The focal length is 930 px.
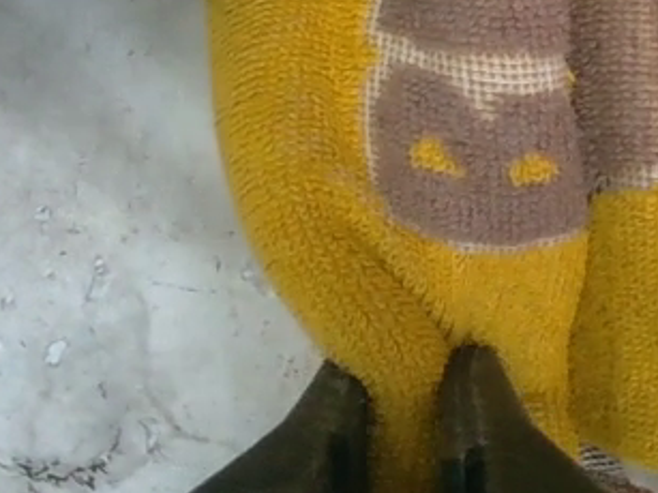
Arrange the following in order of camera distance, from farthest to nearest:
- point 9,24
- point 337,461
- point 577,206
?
1. point 9,24
2. point 577,206
3. point 337,461

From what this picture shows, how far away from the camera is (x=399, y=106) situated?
0.423ft

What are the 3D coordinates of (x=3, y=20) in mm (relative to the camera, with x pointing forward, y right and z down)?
(156, -51, -36)

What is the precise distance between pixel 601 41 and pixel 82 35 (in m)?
0.082

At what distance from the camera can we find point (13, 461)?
0.556ft

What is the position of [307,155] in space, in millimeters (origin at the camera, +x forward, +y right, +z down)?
(132, -3, -13)

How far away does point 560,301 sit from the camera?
0.443 feet

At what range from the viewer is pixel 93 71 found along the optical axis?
0.157 meters

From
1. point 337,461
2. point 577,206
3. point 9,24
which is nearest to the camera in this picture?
point 337,461

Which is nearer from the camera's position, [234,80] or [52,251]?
[234,80]

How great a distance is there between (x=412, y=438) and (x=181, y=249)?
0.056m

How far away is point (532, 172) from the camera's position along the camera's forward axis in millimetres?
128

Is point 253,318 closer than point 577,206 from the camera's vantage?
No

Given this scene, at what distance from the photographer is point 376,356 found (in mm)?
130

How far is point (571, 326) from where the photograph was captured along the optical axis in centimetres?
13.9

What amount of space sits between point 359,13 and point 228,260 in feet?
0.166

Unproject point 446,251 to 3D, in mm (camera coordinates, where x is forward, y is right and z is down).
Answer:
(129, 17, 1)

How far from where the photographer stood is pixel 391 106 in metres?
0.129

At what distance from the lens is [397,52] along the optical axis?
12.8cm

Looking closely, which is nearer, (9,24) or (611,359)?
(611,359)

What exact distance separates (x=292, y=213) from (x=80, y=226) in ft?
0.150

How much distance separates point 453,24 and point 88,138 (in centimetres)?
6.7
